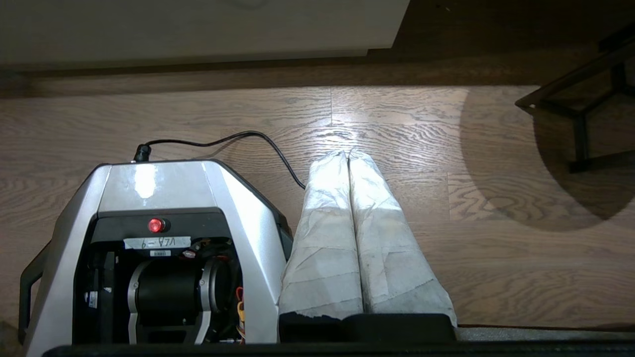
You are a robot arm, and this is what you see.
What's the length of the vector from the spot at pixel [580, 185] to the spot at pixel [239, 26] (millimetres)? Answer: 928
What's the length of the vector from the spot at pixel [240, 273] to the spot at pixel [584, 210] (millimetres)? Answer: 874
What's the length of the vector from the spot at pixel [544, 182] to the spot at pixel [178, 305] (millimetres)? Answer: 919
Could you check if the spot at pixel [239, 26] is closer to the camera than 1000 mm? Answer: Yes.
the depth at the spot at pixel [178, 305] (millimetres)? Answer: 626
